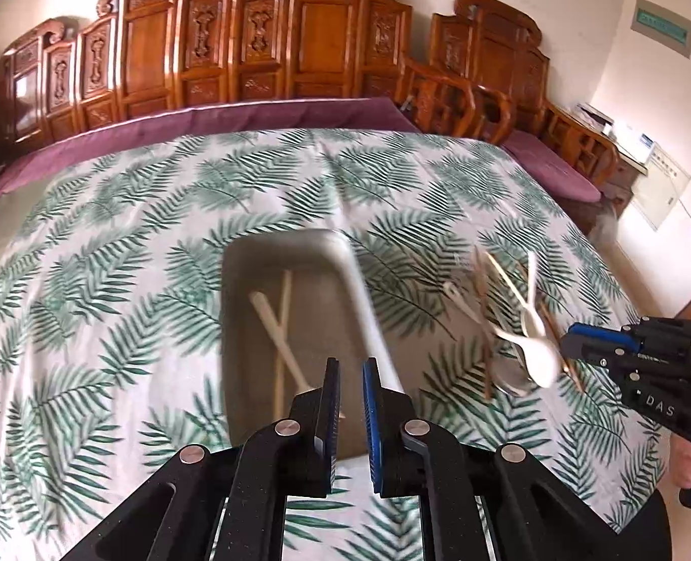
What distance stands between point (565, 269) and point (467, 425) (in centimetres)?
33.0

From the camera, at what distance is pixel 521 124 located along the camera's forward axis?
126.5 centimetres

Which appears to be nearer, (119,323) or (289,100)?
(119,323)

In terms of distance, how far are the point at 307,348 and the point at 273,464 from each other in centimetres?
21.0

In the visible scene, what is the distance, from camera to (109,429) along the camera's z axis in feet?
0.625

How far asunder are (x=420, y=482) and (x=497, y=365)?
0.264 metres

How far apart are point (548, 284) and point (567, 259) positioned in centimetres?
10.6

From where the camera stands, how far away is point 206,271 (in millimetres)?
318

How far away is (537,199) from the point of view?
21.36 inches

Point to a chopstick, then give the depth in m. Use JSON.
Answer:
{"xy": [285, 299], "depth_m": 0.302}

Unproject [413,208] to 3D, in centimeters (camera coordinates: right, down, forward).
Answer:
(9.9, -10.6, 43.9)

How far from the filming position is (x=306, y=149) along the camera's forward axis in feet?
1.716

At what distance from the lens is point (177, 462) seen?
6.1 cm

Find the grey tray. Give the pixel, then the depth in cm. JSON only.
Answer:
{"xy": [301, 351], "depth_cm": 27.1}

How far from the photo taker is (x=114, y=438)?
0.613 feet

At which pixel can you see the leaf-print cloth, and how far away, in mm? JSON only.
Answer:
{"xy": [100, 275], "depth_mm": 292}

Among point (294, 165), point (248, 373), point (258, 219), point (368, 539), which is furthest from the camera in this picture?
point (294, 165)

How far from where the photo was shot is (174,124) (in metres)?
0.834

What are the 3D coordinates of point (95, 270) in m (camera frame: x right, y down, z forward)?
(-0.315, -0.015, 0.296)

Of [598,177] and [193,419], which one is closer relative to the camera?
[193,419]
